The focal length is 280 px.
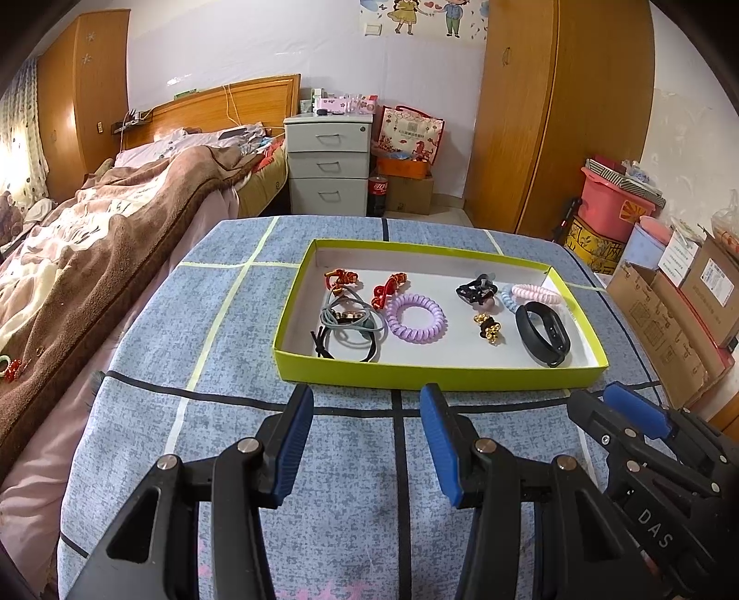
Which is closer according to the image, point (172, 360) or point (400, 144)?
point (172, 360)

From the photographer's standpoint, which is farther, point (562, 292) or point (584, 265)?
point (584, 265)

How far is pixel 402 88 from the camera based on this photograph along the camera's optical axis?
1.215 meters

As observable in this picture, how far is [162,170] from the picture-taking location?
33.44 inches

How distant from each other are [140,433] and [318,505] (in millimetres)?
138

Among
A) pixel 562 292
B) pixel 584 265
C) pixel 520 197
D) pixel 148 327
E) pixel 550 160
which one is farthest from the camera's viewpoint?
pixel 520 197

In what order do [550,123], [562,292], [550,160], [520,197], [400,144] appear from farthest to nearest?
1. [400,144]
2. [520,197]
3. [550,160]
4. [550,123]
5. [562,292]

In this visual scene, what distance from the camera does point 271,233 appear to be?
0.347m

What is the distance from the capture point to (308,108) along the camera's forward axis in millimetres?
1258

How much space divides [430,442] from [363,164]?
4.260 ft

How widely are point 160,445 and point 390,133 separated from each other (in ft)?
5.241

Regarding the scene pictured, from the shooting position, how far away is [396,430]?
6.88 inches

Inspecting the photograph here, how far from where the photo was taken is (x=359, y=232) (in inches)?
13.85

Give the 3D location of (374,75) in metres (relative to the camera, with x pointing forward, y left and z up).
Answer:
(1.171, -0.052, 1.365)

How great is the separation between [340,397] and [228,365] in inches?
3.57

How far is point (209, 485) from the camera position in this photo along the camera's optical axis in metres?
0.062

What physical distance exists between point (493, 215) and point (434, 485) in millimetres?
1307

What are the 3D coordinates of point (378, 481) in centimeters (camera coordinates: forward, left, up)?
(15.0, -0.8, -9.8)

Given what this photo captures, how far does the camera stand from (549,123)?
2.132ft

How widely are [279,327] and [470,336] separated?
0.157 metres

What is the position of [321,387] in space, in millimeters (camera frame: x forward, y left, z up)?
(196, 31, -49)

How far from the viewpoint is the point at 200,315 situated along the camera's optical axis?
9.25 inches

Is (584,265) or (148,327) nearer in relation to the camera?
(148,327)
